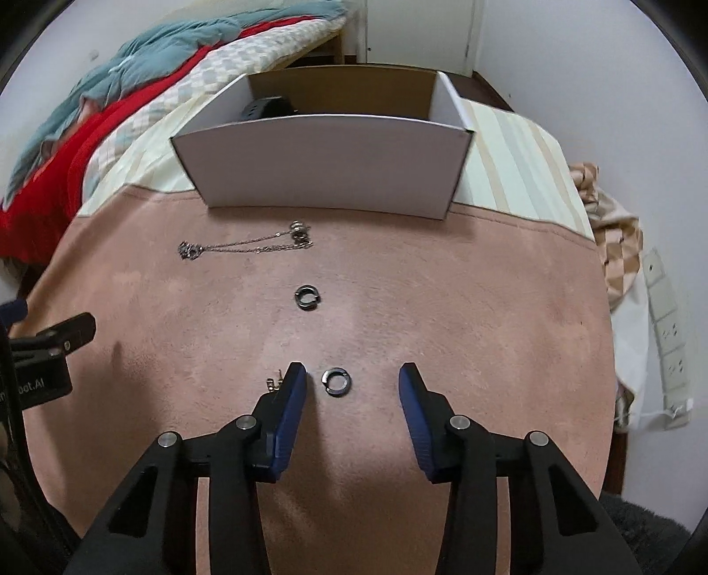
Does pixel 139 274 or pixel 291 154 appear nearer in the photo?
pixel 291 154

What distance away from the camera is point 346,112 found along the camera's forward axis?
210 mm

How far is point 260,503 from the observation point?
0.100 meters

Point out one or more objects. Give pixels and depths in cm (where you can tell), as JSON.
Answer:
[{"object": "white cardboard box", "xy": [328, 164], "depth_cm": 14.5}, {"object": "dark ring", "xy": [337, 381]}, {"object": "pink table cloth", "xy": [443, 310], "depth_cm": 14.4}, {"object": "black band", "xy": [266, 107]}, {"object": "silver chain necklace", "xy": [248, 246]}, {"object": "small gold earring", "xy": [273, 384]}]

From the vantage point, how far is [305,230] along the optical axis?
0.165 meters

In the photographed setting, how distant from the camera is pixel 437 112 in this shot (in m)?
0.174

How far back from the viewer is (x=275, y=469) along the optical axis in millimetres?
63

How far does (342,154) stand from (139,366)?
0.178 m

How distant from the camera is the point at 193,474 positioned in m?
0.061

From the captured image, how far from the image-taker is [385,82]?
178 mm

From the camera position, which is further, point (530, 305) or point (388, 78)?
point (388, 78)

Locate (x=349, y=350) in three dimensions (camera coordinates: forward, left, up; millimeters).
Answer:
(135, 1, -25)

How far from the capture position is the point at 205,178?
0.515 ft

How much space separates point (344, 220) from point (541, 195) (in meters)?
0.183

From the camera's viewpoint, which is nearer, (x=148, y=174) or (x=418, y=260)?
(x=418, y=260)

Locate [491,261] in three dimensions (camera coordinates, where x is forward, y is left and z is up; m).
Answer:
(0.158, -0.090, 0.025)

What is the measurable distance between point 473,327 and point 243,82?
271 mm

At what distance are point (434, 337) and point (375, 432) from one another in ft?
0.187
